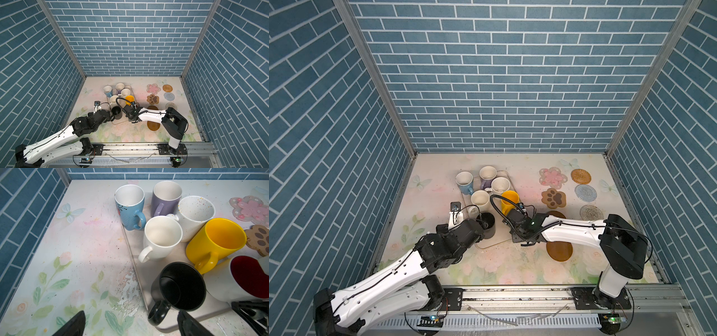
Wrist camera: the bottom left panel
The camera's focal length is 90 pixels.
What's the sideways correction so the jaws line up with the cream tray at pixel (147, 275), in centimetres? Roughly 4.6 centimeters to the right.
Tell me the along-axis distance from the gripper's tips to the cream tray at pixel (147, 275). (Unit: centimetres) The cream tray at pixel (147, 275) is 16.2 centimeters ahead.
